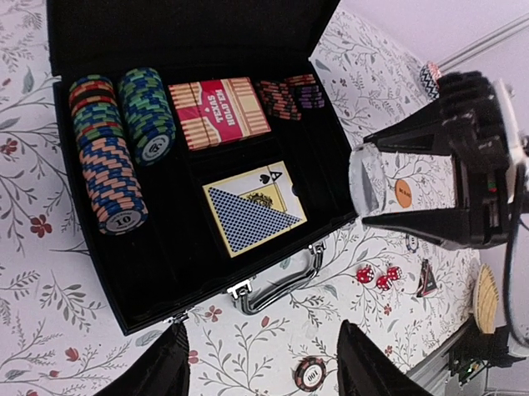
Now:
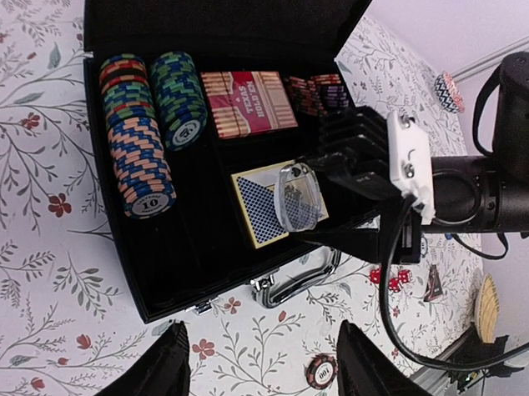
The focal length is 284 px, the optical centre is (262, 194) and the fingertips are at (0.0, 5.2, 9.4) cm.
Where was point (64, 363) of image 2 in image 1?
[55, 375]
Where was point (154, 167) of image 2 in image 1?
[123, 186]
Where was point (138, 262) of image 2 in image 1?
[115, 277]
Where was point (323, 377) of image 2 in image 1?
[312, 379]
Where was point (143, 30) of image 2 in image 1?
[108, 49]
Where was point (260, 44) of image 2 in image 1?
[229, 51]
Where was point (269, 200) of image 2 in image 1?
[242, 208]
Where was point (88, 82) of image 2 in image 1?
[57, 106]
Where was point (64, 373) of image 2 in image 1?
[56, 385]
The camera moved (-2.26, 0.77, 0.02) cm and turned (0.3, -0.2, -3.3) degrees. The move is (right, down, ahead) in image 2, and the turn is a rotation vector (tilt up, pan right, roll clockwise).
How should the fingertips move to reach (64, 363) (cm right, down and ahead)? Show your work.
Same point in image 1: (55, 375)
Lens distortion: too large to triangulate
Depth: about 15.1 cm
Right of the camera: about -14.9 cm
Down from the camera: about 12.7 cm
Offset = (right, down, depth) - fingertips = (-14.9, 12.7, 15.1) - (0.0, 5.2, 9.4) = (-14.9, 7.5, 5.7) cm
Would the fingertips close on that exact spot? no
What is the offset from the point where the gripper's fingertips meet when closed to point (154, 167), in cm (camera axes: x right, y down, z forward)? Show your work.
Same point in image 1: (123, 186)
Lens distortion: too large to triangulate
Depth: about 17.9 cm
Right of the camera: about -7.2 cm
Down from the camera: about -1.7 cm
Offset = (right, down, depth) - fingertips = (-7.2, -1.7, 17.9) - (0.0, 5.2, 9.4) = (-7.2, -6.9, 8.5) cm
Would the fingertips close on that exact spot? no
